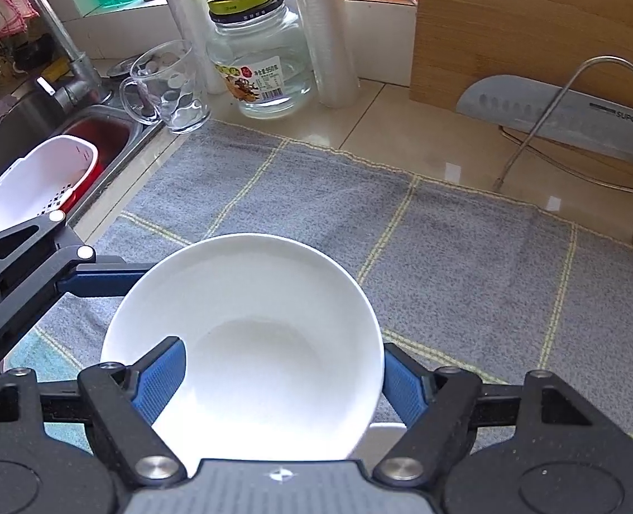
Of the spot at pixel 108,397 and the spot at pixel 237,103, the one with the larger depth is the spot at pixel 237,103.
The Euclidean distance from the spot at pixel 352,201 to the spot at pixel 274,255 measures 0.21 meters.
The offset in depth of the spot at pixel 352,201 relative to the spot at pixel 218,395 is 0.20 meters.
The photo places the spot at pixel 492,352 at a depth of 0.27 meters.
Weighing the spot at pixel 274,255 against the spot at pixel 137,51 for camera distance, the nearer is the spot at pixel 274,255.
